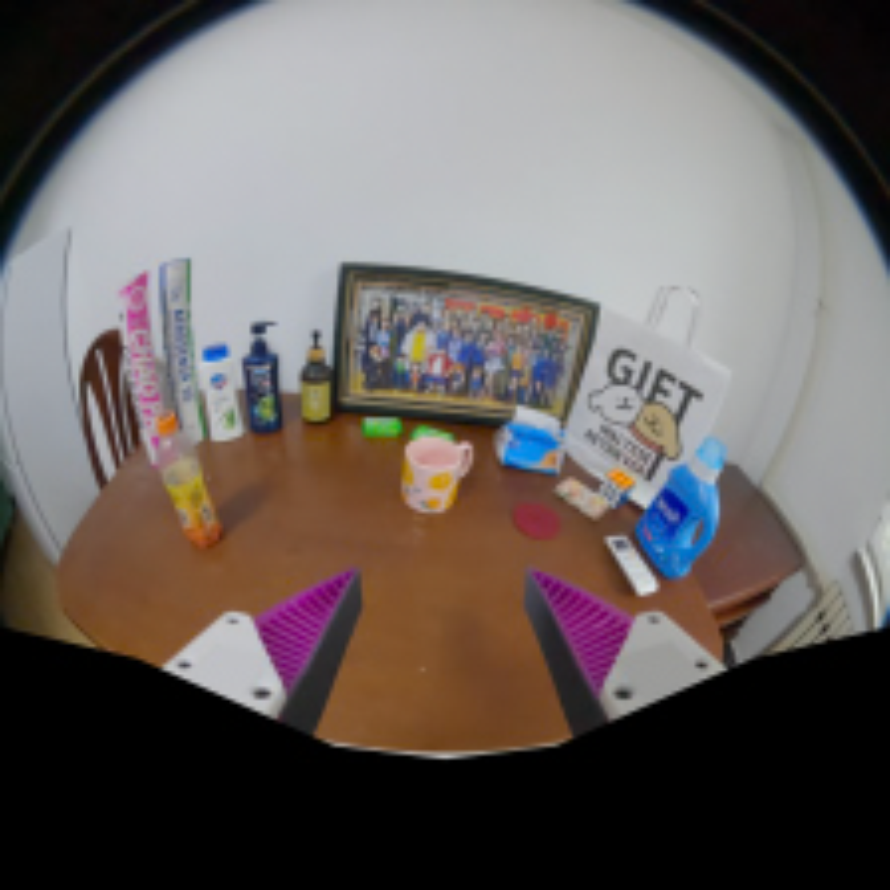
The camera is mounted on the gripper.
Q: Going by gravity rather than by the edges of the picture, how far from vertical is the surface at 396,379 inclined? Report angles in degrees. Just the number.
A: 7
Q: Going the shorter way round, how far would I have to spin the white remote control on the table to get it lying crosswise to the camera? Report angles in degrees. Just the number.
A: 77
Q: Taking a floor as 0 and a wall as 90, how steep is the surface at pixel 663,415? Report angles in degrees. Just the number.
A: 87
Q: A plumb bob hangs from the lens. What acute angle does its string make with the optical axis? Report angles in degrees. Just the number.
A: 57
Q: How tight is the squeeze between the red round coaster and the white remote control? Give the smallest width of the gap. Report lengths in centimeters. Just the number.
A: 8.8
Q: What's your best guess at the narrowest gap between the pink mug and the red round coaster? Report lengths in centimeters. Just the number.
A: 10.2
